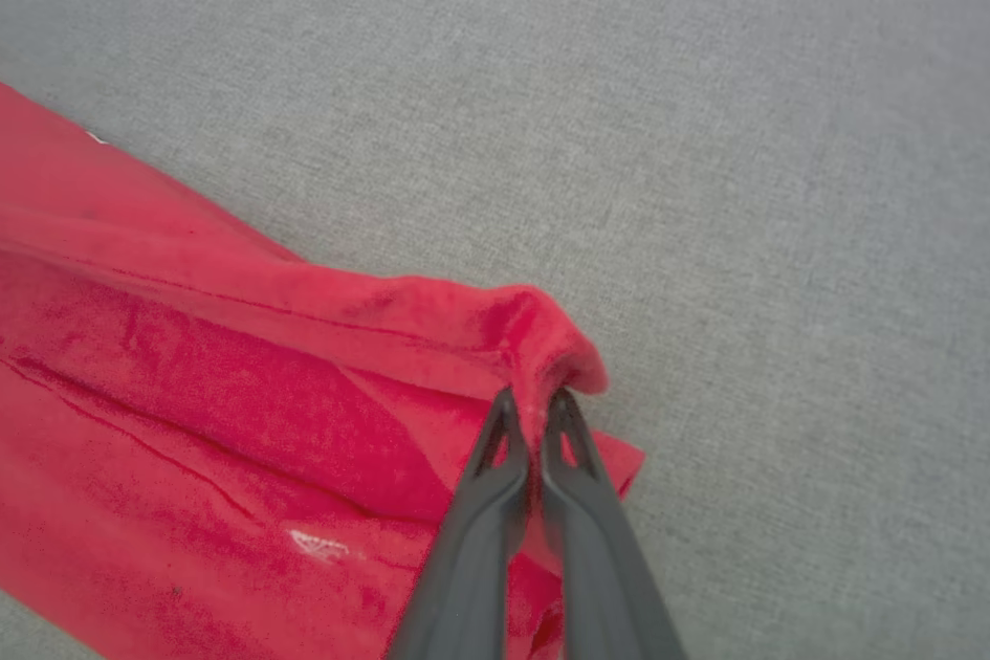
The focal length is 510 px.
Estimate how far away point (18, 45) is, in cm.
23.3
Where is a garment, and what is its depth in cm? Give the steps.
Position in the image: (124, 418)
Edges: (49, 620), (225, 212)
Size in pixels = √((225 − 49)² + (620 − 212)²) = 444 px
Real size ≈ 15.5 cm
Depth = focal length × real size ÷ size in pixels = 510 × 15.5 ÷ 444 = 17.8 cm
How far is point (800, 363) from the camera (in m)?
0.173
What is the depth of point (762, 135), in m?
0.201
